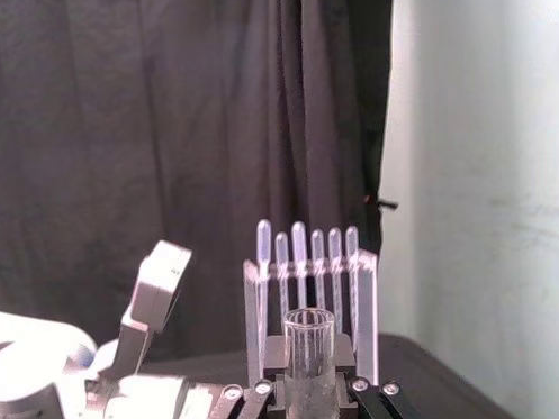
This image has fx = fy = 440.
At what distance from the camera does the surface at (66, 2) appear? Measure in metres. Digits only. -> 1.090
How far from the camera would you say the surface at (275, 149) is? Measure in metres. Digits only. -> 0.998
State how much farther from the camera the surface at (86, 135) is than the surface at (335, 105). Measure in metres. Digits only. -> 0.276
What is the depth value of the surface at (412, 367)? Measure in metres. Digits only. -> 0.649
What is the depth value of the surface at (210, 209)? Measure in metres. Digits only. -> 1.161
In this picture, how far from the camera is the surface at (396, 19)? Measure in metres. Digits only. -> 1.211
